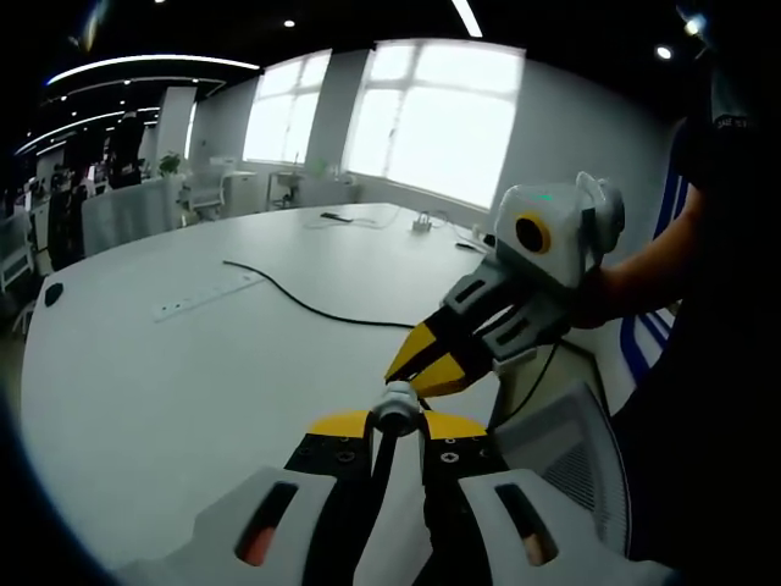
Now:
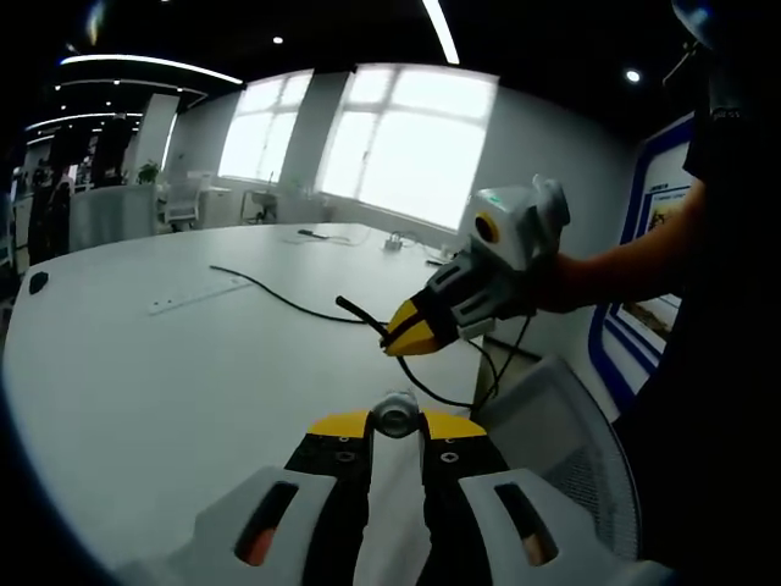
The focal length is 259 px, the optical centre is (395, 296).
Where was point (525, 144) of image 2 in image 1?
[556, 120]
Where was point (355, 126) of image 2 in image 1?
[379, 104]
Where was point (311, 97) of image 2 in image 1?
[332, 77]
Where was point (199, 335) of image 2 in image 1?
[206, 341]
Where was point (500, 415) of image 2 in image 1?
[517, 437]
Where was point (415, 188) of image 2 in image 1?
[444, 165]
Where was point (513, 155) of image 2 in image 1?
[544, 132]
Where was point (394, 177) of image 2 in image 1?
[423, 154]
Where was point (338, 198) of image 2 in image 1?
[366, 177]
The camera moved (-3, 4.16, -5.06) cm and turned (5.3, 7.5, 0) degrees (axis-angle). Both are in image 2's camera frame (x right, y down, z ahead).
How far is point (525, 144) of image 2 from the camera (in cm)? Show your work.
Match in image 1: (556, 120)
Lens distortion: too large to triangulate
Depth by eye ≈ 188.1 cm
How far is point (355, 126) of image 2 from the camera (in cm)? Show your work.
Match in image 1: (379, 104)
Lens distortion: too large to triangulate
Depth by eye ≈ 257.2 cm
